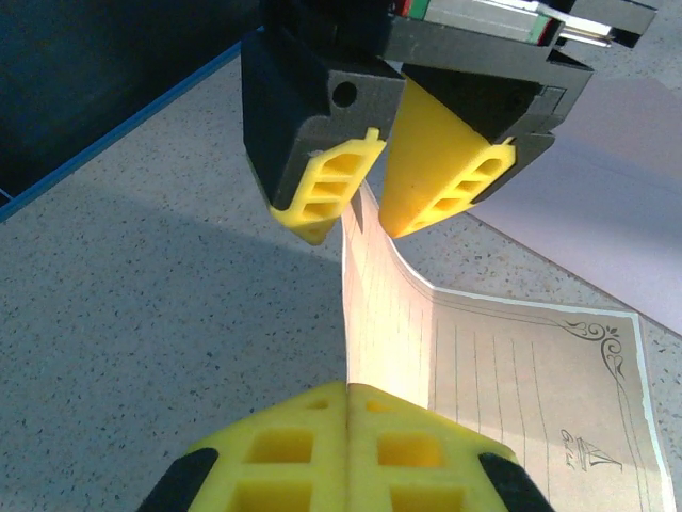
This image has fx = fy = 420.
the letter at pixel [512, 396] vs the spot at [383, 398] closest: spot at [383, 398]
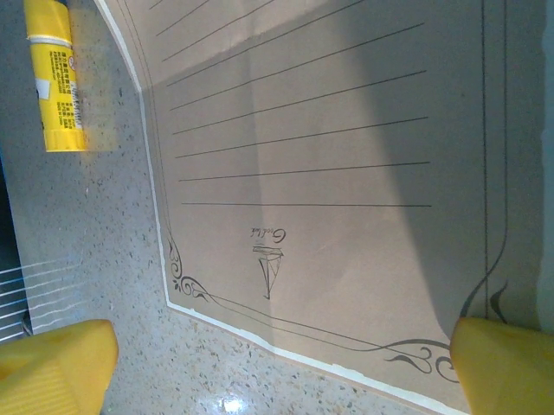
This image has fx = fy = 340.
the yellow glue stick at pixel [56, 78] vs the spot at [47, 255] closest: yellow glue stick at pixel [56, 78]
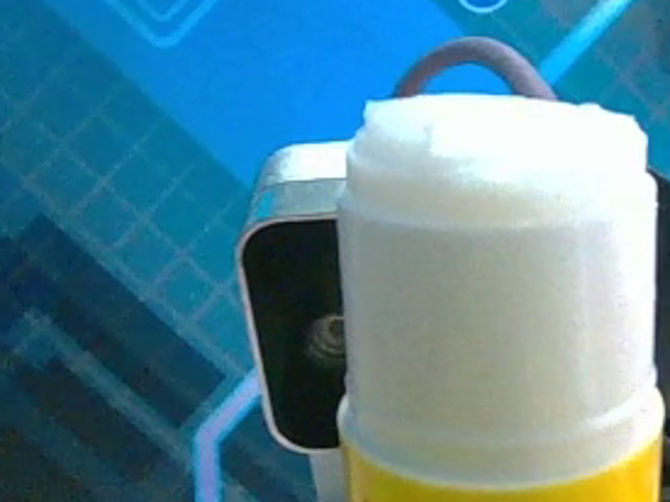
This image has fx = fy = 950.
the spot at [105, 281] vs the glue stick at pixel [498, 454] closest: glue stick at pixel [498, 454]
